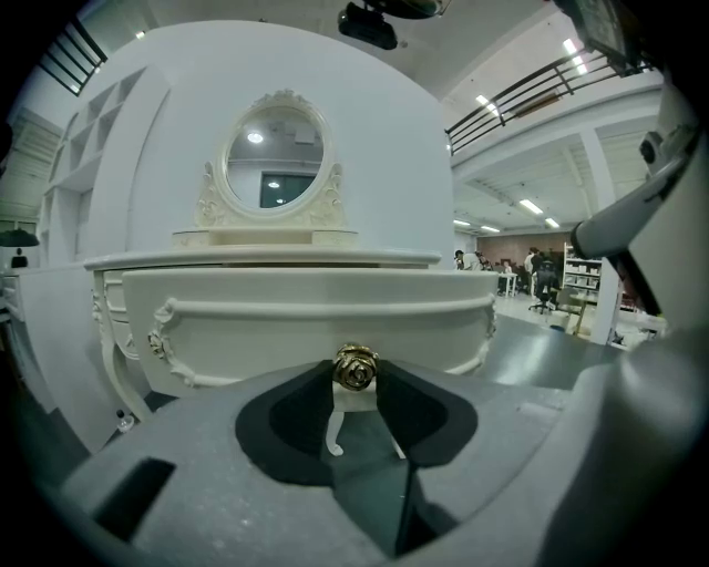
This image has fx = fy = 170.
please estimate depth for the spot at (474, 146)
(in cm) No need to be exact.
approx. 206 cm
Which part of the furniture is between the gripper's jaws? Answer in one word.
Knob
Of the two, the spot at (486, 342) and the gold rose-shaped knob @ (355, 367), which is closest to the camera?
the gold rose-shaped knob @ (355, 367)
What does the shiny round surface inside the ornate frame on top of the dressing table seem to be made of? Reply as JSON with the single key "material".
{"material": "glass"}
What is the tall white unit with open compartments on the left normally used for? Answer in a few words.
Storing or displaying items
